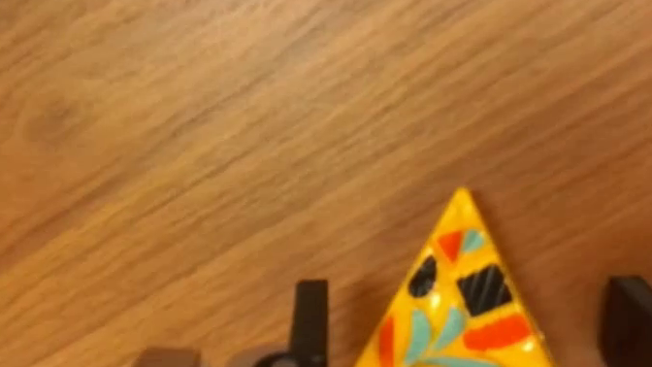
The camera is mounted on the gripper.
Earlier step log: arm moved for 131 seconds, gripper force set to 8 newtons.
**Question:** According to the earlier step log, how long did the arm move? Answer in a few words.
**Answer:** 131 seconds

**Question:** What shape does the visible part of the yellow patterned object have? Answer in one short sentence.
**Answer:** It looks like a triangle.

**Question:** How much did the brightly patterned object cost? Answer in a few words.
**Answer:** Can't tell from the photo.

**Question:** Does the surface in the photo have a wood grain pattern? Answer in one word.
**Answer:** Yes

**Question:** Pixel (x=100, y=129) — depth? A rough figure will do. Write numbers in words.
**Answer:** one hundred ninety-eight millimetres

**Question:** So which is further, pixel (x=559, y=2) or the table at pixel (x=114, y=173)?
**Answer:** the table at pixel (x=114, y=173)

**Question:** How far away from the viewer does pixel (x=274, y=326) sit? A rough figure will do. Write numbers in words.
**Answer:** one hundred eighty-eight millimetres

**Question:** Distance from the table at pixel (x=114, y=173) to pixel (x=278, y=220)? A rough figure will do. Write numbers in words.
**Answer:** forty-eight millimetres

